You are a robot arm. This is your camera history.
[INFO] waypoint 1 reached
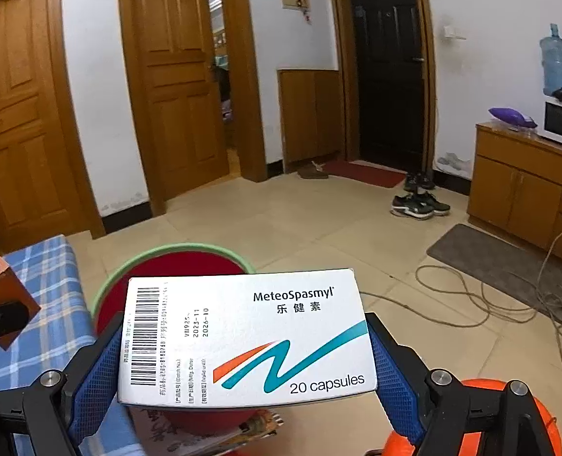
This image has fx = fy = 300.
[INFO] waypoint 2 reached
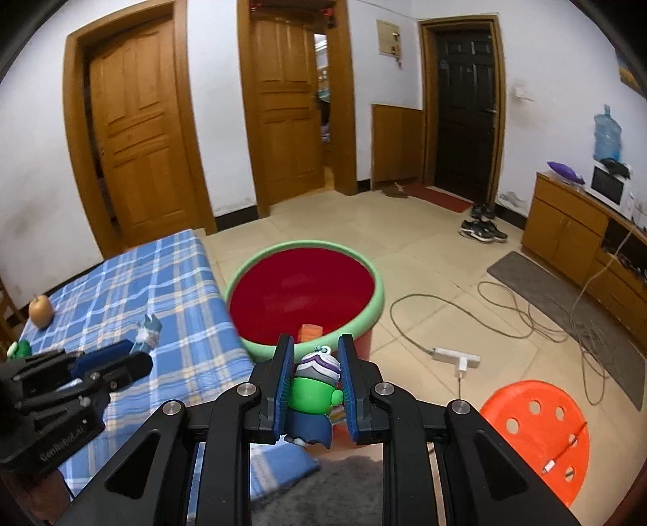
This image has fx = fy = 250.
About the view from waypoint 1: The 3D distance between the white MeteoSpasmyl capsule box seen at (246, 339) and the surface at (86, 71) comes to one hundred ninety centimetres.
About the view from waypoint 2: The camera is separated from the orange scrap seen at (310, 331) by fifty-two centimetres.
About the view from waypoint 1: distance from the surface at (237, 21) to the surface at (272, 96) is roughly sixty-seven centimetres
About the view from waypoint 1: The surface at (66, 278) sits thirty-seven centimetres from the camera.
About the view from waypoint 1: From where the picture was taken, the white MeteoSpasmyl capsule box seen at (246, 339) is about nine centimetres away.
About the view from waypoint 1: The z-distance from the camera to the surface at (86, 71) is one hundred thirty-one centimetres.
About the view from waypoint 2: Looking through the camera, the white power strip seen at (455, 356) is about seventy-six centimetres away.
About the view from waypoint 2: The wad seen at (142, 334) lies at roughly fifteen centimetres from the camera.
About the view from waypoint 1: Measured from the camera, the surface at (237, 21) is one hundred eighty-four centimetres away.
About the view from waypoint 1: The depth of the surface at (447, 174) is two hundred eight centimetres.
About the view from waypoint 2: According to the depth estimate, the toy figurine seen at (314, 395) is nine centimetres from the camera.
